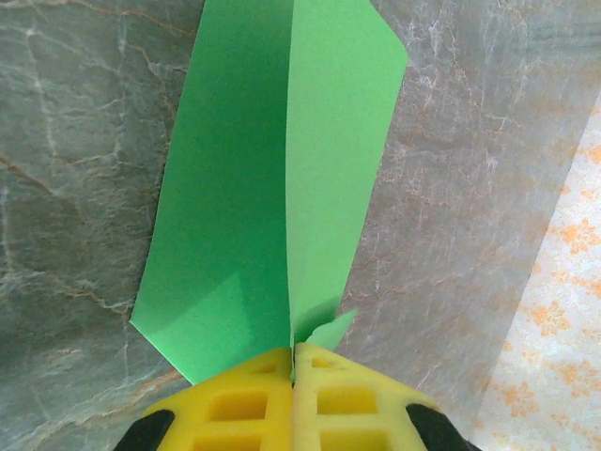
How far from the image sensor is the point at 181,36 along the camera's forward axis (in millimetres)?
88

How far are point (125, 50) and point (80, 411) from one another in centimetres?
9.0

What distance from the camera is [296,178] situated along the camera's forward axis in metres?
0.123

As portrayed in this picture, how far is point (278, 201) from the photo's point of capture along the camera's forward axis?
11.9 cm

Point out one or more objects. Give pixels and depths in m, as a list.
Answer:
- green paper [264,188]: 0.113 m

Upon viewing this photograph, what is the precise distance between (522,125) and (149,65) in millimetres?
322

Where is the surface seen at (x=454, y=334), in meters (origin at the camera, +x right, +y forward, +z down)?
(0.142, 0.331, 0.098)

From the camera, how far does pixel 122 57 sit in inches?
3.14

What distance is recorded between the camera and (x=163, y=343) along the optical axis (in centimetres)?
10.5

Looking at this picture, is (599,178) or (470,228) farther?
(599,178)

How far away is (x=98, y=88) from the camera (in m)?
0.078

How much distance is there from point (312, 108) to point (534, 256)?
54.3 centimetres

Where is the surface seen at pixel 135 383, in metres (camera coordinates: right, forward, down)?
(-0.046, 0.105, 0.045)

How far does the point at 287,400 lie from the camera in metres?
0.065

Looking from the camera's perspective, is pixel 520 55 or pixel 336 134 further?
pixel 520 55

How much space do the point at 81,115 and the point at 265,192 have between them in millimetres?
53

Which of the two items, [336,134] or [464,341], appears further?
[464,341]

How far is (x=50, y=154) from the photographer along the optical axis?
0.075 metres
